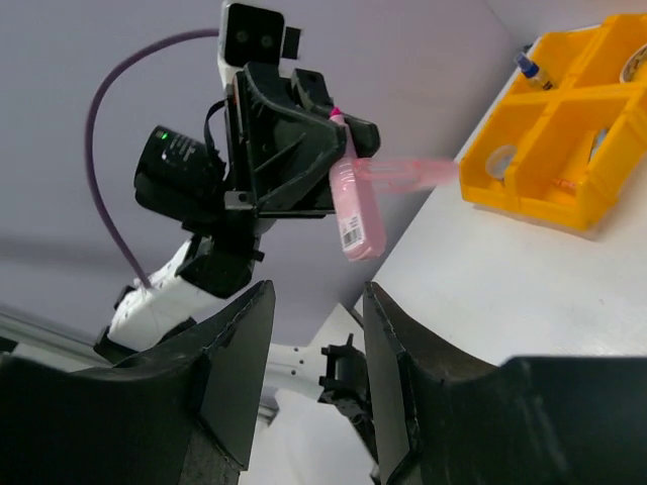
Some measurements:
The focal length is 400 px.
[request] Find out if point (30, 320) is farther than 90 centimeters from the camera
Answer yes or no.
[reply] no
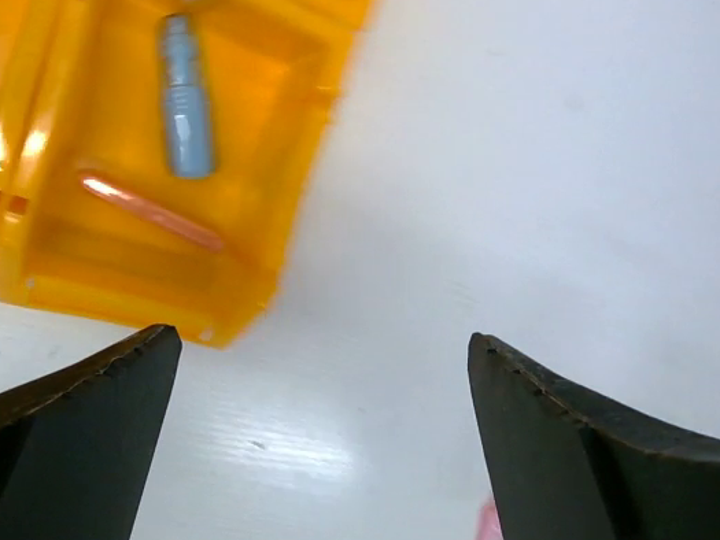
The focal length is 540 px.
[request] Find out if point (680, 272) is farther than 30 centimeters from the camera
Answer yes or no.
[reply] yes
